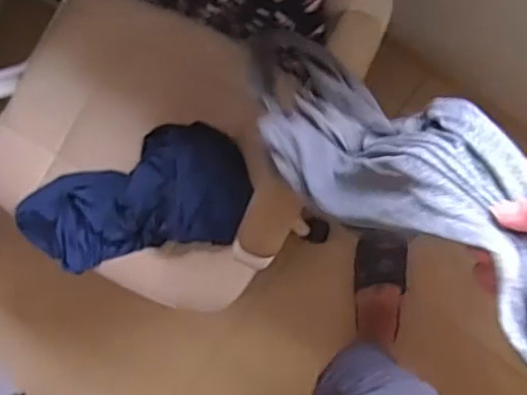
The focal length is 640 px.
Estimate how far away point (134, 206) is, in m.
0.933
